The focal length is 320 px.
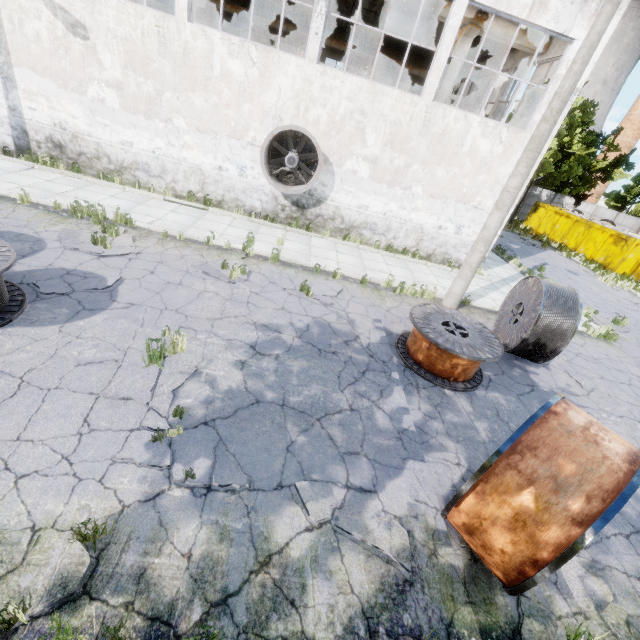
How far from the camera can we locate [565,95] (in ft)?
23.6

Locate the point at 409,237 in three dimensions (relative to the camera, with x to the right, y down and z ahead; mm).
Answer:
(3776, -3480, 13500)

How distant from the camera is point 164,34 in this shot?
10016 mm

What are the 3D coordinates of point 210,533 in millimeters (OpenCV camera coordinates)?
(-1174, 2290, 3432)

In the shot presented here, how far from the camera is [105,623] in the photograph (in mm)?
2697

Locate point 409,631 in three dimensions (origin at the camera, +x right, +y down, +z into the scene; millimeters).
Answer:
(885, 3080, 3164)

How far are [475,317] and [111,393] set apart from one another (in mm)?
9738

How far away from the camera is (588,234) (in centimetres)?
2489

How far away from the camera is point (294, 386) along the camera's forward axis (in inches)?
220

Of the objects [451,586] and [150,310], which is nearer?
[451,586]

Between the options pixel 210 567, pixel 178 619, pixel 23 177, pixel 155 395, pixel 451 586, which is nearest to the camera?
pixel 178 619

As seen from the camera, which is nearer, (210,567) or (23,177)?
(210,567)

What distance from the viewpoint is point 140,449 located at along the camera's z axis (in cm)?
396

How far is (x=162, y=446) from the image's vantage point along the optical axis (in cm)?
405

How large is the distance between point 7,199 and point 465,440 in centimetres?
1275

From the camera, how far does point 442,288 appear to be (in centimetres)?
1159

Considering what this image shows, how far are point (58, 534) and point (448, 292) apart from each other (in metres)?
9.94

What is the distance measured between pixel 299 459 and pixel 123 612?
2.30 meters

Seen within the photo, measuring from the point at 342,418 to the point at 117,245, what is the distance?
720 centimetres

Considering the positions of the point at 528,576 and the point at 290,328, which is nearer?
the point at 528,576

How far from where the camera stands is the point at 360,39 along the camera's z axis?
78.9 ft

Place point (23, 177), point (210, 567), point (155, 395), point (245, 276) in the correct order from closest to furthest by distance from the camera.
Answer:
point (210, 567) < point (155, 395) < point (245, 276) < point (23, 177)

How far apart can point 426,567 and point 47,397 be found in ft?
17.1
